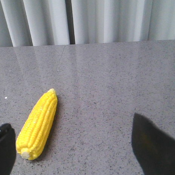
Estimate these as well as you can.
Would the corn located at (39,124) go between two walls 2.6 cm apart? nope
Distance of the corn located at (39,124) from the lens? 13.1 in
